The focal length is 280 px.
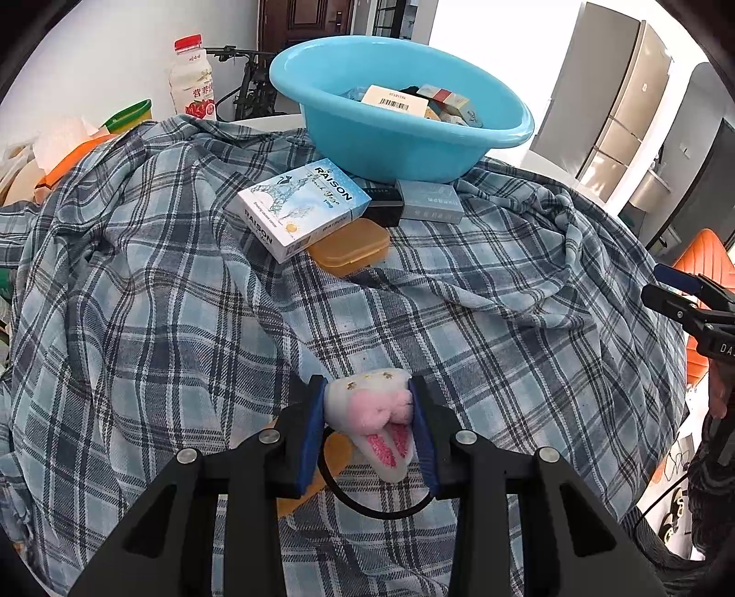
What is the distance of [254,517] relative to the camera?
4.5 centimetres

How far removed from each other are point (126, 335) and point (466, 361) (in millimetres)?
237

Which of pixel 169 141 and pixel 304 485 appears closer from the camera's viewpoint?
pixel 304 485

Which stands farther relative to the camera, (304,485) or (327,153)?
(327,153)

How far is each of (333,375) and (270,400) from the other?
4.1 centimetres

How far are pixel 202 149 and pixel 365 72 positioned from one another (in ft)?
0.913

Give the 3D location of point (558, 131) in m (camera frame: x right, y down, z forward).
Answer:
(1.251, -1.170, 1.244)

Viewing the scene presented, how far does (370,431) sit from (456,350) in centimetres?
11.2

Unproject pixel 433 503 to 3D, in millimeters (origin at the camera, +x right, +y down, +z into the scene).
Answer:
(37, 108, 129)

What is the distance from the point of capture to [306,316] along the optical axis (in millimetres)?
188

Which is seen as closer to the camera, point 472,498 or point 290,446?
point 472,498

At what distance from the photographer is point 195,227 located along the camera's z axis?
183 millimetres

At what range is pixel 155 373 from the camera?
0.437 ft

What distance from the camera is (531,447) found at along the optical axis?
151 millimetres

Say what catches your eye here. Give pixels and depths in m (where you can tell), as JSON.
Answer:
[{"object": "small black box", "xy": [383, 203], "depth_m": 0.234}, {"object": "little plush bunny hair tie", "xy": [377, 413]}, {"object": "orange plastic case", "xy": [354, 245], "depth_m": 0.204}, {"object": "light blue RAISON box", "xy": [303, 203], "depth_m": 0.180}, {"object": "blue basin", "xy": [400, 115], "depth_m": 0.171}, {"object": "grey-blue box", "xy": [430, 199], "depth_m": 0.255}]

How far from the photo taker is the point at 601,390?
17.3 centimetres

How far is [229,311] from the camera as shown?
6.74 inches

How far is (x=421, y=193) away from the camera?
0.847 ft
